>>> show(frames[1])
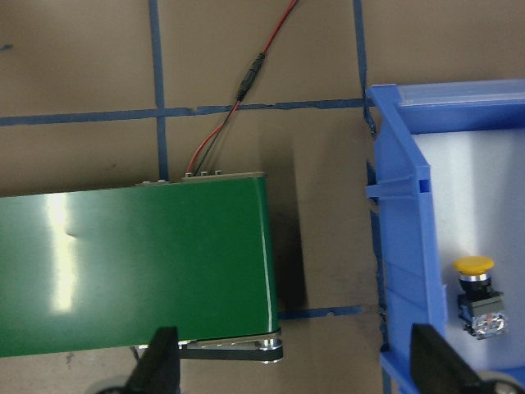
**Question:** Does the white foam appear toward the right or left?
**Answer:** right

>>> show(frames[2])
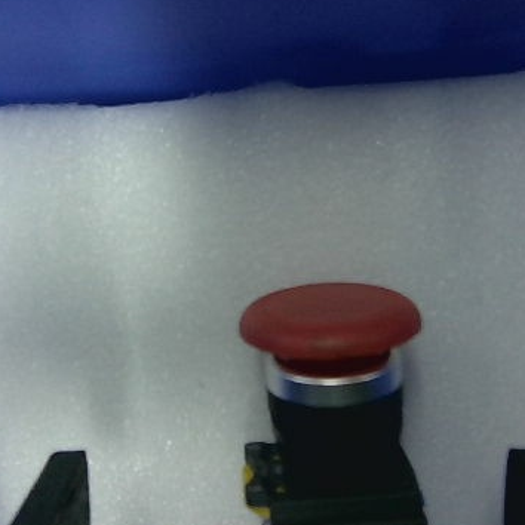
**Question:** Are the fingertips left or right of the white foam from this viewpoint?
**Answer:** right

